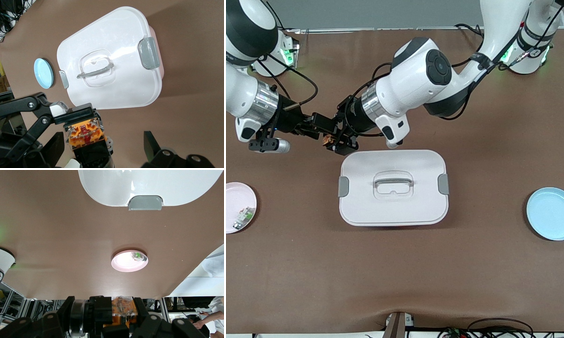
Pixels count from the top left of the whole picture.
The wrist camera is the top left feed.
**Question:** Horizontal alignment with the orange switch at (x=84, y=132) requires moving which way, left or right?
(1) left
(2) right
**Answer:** 1

